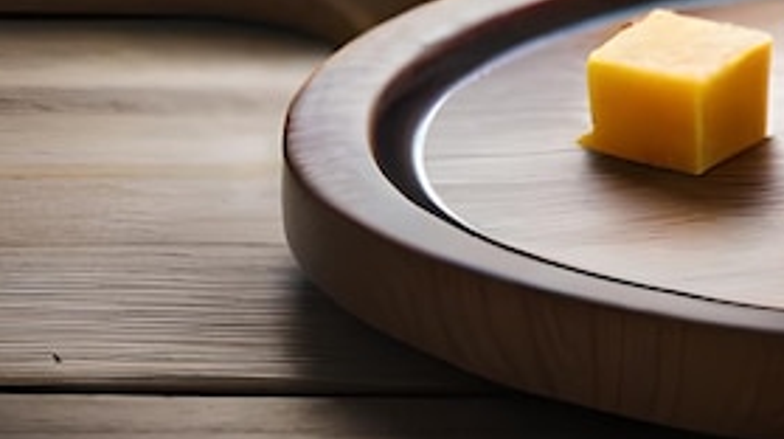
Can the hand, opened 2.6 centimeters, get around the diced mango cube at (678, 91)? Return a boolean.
False
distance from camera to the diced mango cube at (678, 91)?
87.8 centimeters.
